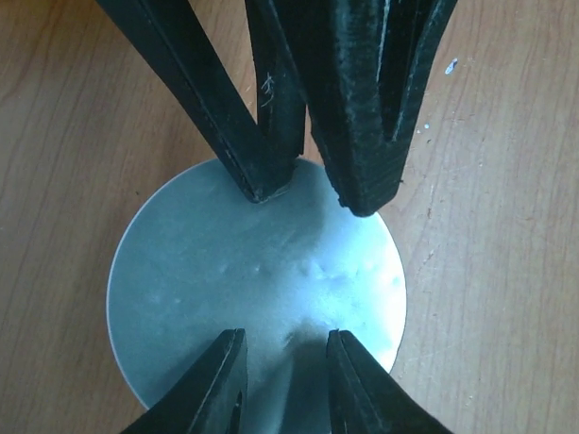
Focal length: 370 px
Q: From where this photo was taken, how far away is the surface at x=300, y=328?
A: 9.9 cm
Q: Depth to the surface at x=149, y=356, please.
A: 9.6 cm
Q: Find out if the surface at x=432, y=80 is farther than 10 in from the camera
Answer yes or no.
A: No
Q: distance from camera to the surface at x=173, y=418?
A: 5.4 cm
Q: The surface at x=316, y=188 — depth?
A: 10.6 cm
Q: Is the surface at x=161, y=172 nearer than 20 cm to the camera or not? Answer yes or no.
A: Yes
